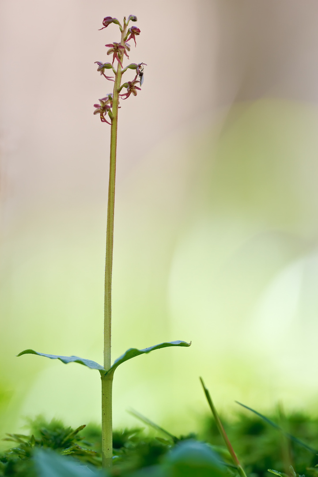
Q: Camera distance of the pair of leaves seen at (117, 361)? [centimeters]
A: Maybe 9.5 centimeters.
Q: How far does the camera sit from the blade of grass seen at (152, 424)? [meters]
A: Close to 0.106 meters.
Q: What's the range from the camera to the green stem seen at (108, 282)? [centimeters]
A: It's roughly 10.3 centimeters from the lens.
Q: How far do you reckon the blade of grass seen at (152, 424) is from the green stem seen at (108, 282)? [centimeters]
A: approx 3.5 centimeters
